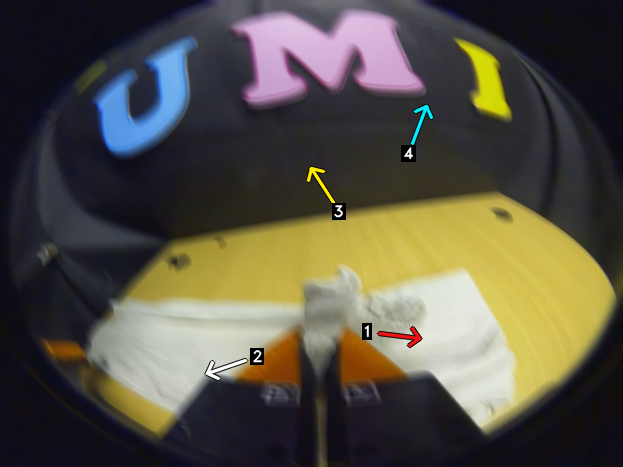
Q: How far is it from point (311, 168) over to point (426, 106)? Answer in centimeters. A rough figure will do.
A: 36
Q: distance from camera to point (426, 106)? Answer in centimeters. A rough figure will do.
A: 37
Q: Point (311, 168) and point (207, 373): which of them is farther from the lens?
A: point (311, 168)
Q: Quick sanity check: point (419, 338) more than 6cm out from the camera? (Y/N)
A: Y
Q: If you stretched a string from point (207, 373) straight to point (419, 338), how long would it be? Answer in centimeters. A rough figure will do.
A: 22
